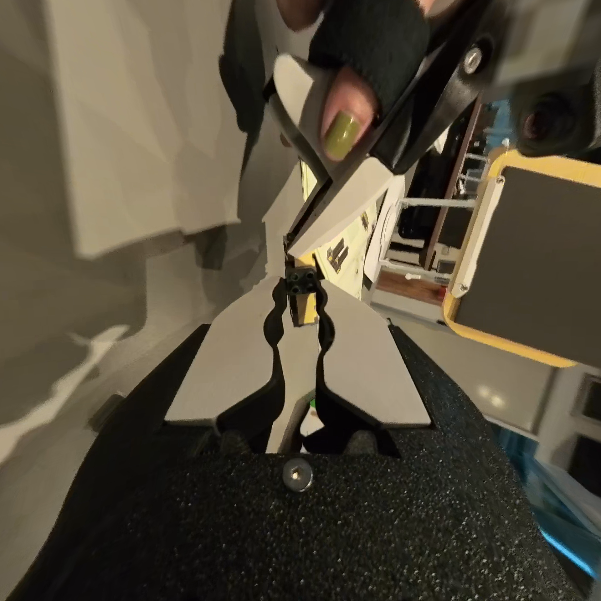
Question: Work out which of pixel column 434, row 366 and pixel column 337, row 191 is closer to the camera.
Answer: pixel column 434, row 366

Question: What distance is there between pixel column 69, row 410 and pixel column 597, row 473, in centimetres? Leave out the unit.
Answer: 436.6

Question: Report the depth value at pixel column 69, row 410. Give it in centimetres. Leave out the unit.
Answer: 10.3

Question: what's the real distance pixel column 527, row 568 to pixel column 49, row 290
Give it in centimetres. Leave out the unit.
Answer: 14.0

